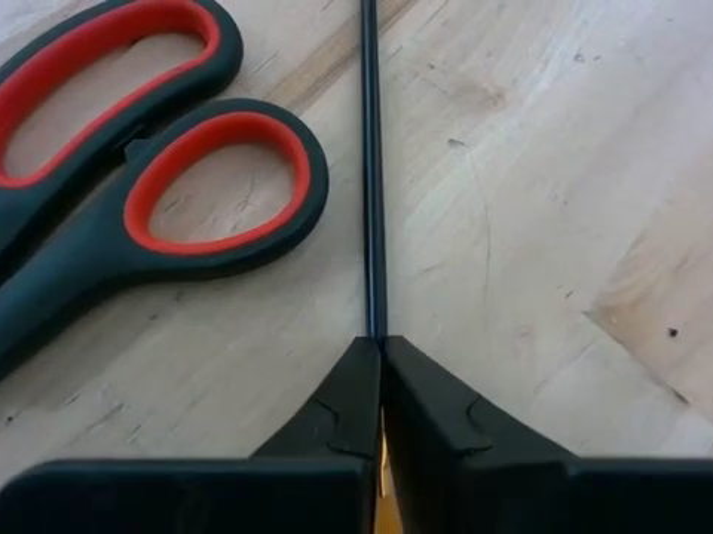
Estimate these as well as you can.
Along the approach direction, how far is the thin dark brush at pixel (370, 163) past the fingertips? 2.2 cm
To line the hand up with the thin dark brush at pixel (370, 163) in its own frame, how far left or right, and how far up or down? 0.2 cm left; 4.0 cm up
